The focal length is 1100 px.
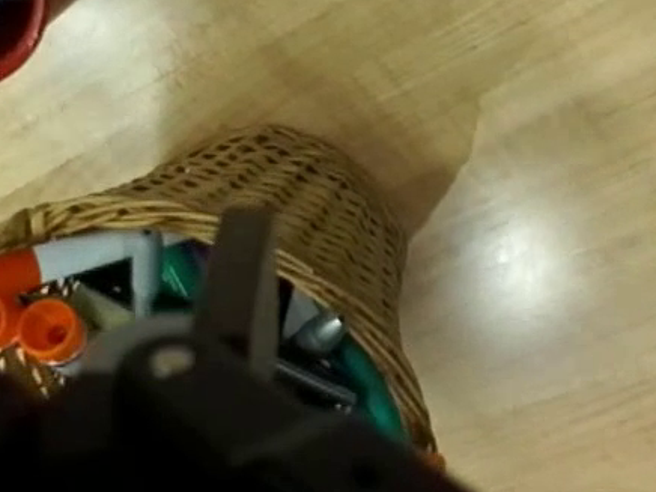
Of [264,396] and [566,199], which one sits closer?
[264,396]

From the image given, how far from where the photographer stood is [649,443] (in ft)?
1.64

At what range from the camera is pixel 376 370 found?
13.92 inches

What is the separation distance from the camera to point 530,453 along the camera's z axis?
1.702 ft

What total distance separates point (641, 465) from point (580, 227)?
12.7 cm

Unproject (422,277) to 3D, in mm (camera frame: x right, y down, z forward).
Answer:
(41, 13, 481)

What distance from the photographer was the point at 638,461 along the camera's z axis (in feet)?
1.67

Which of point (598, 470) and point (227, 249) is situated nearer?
point (227, 249)

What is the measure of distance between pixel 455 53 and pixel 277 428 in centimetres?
33.9

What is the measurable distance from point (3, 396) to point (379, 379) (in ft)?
0.82

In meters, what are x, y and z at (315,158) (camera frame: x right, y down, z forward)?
(-0.005, -0.035, 0.441)

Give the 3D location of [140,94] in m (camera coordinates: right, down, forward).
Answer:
(-0.078, -0.064, 0.462)

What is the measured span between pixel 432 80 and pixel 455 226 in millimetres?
67

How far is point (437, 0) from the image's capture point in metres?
0.41

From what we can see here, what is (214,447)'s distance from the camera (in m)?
0.10

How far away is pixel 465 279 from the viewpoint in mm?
477

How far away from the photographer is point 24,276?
1.162 feet

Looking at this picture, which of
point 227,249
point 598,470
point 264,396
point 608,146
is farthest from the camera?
point 598,470

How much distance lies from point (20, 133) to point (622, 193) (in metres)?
0.26

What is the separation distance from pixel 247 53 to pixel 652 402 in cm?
23.4

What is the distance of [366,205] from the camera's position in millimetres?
441

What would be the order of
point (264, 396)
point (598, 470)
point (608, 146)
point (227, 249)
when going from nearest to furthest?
point (264, 396) < point (227, 249) < point (608, 146) < point (598, 470)
